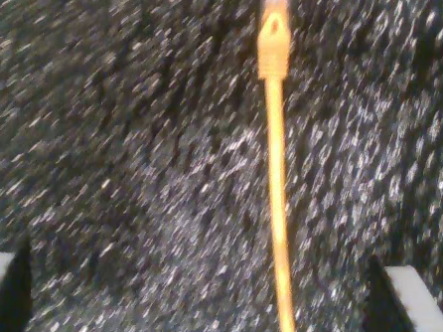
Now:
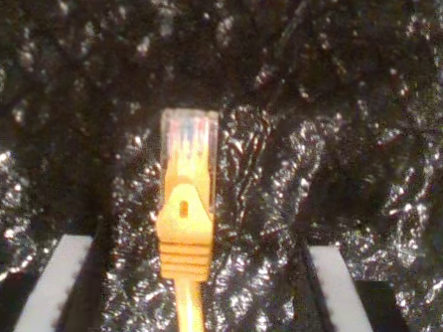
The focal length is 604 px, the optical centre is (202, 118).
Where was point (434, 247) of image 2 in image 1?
[420, 77]
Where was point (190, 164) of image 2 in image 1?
[276, 7]
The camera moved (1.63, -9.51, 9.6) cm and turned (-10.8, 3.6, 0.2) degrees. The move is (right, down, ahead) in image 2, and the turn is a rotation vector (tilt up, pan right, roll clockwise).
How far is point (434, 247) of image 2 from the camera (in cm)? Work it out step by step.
Match in image 1: (420, 77)
Lens distortion: small
Without the rotation = (420, 77) rotated by (10.8, -3.6, -0.2) degrees = (384, -39)
Parallax in y = -39 - 247 = -286 px
Pixels from centre = -39 - 118 = -157 px
Depth = (focal length * move down - pixels from centre * move ahead) / parallax = (604 * (-9.51) - (-157) * 9.6) / (-286) = (-5744.04 - (-1507.2)) / (-286) = -4236.84 / (-286) = 14.8 cm
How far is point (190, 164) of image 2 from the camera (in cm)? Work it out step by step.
Match in image 1: (276, 7)
Lens distortion: small
Without the rotation = (276, 7) rotated by (10.8, -3.6, -0.2) degrees = (240, -116)
Parallax in y = -116 - 164 = -280 px
Pixels from centre = -116 - 118 = -234 px
Depth = (focal length * move down - pixels from centre * move ahead) / parallax = (604 * (-9.51) - (-234) * 9.6) / (-280) = (-5744.04 - (-2246.4)) / (-280) = -3497.64 / (-280) = 12.5 cm
